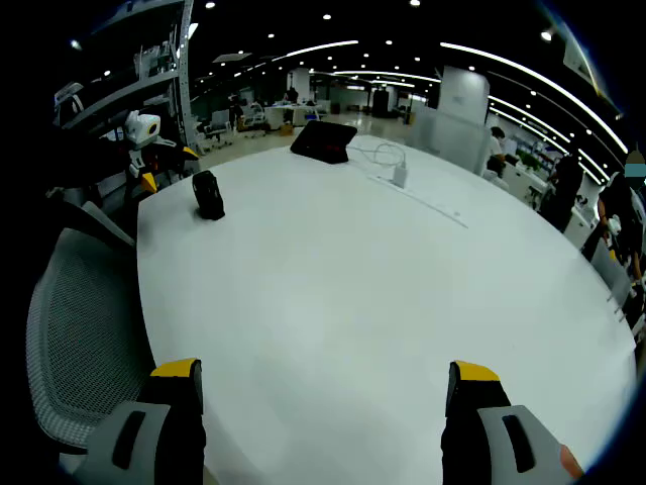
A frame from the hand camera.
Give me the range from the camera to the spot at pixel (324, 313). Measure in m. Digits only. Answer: 0.239
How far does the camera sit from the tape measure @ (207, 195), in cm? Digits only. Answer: 36.7
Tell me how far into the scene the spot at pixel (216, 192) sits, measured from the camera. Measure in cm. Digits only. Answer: 37.6
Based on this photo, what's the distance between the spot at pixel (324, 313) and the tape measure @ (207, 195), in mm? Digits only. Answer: 326
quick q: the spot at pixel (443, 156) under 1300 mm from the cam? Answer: yes
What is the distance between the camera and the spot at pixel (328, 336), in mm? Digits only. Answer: 218
